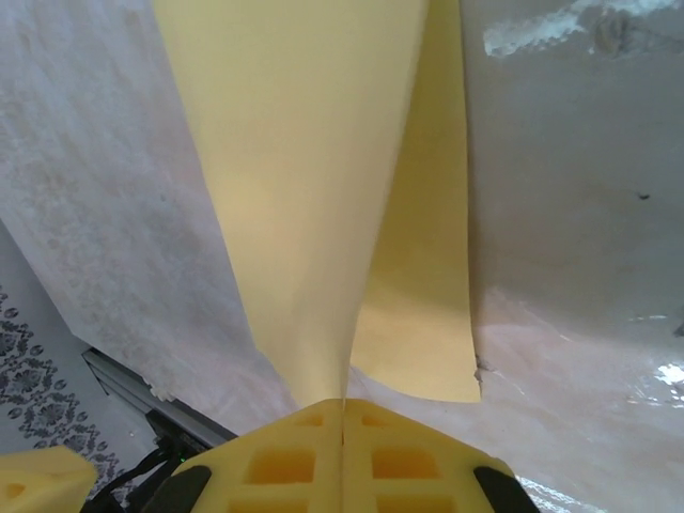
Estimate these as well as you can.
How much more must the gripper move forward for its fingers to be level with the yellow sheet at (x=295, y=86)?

About 46 mm, forward only.

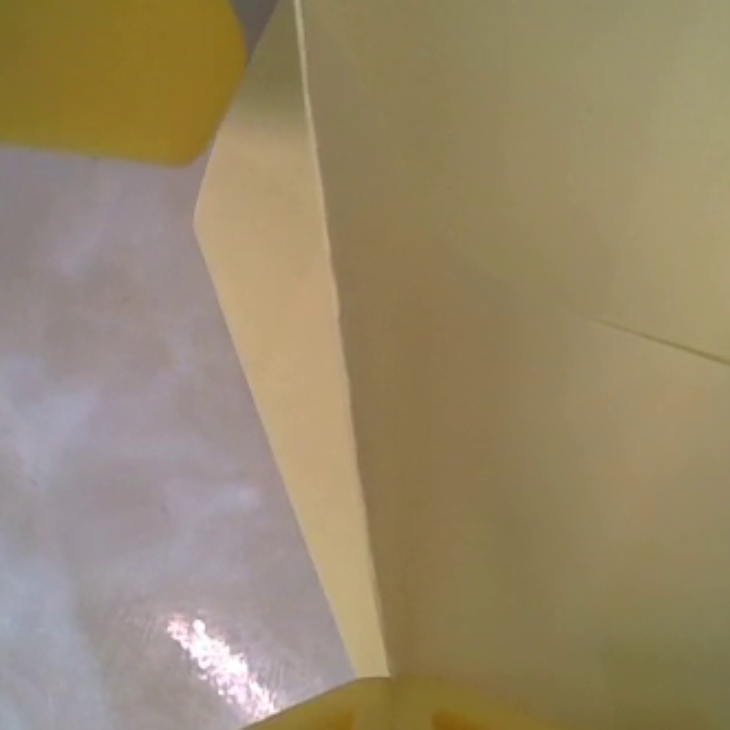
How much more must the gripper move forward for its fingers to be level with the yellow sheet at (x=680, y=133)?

About 34 mm, forward only.

